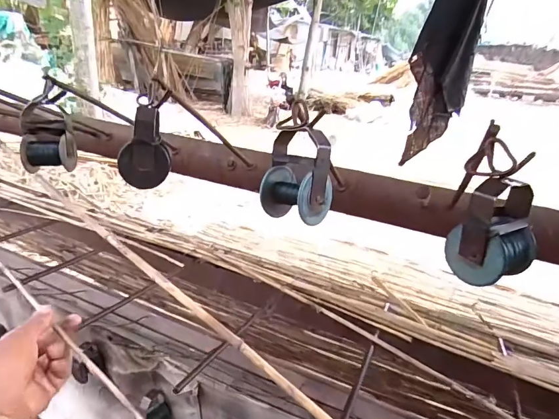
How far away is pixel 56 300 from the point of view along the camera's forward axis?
0.773 m

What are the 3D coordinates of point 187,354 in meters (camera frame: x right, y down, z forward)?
(-0.159, 0.251, 0.656)

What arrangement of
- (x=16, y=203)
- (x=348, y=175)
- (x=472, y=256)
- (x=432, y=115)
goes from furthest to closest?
(x=432, y=115)
(x=16, y=203)
(x=348, y=175)
(x=472, y=256)

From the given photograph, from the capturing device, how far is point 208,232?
276.5 centimetres

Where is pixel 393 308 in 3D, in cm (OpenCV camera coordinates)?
(17.2, 15.1, 57.8)

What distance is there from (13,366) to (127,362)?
43.7 centimetres

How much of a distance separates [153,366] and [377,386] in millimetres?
453

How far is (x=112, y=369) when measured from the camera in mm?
765

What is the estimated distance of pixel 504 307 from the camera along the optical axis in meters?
2.300

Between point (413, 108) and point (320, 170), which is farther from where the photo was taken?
point (413, 108)

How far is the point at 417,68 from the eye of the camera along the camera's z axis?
6.877 ft

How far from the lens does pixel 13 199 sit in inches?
30.72

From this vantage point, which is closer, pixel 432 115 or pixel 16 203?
pixel 16 203

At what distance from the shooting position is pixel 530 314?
89.43 inches

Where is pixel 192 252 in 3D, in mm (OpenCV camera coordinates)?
(-147, 72, 642)

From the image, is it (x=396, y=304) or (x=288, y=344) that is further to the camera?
(x=288, y=344)

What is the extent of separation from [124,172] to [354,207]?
1.042 feet

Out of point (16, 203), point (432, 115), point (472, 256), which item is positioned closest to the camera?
point (472, 256)

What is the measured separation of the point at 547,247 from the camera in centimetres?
50.7

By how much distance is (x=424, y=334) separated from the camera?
50.2cm

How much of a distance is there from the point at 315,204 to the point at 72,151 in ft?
0.995

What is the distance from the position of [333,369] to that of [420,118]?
171.5 centimetres

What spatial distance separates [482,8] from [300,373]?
1.951 m
